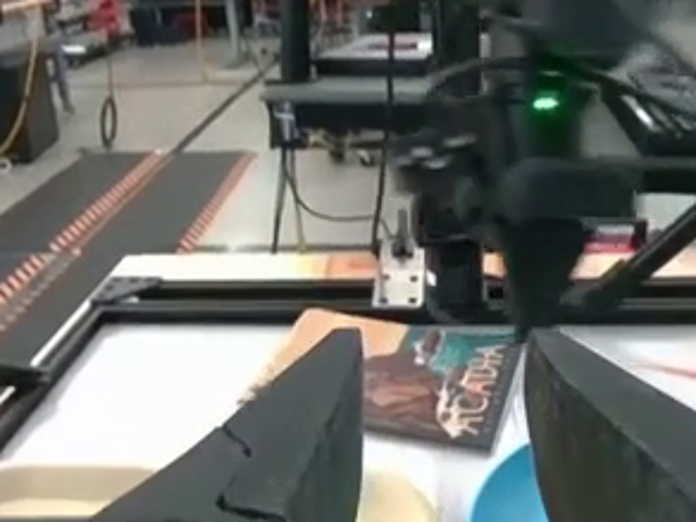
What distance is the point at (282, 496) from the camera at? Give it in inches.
Depth: 2.4 in.
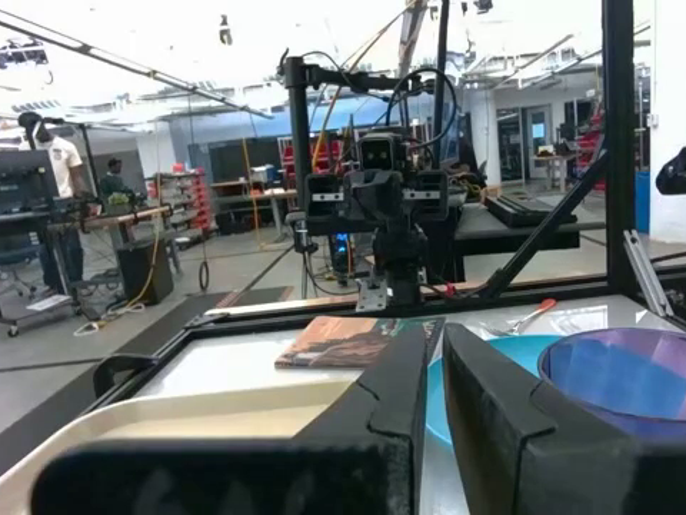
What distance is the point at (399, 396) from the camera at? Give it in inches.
Depth: 2.7 in.
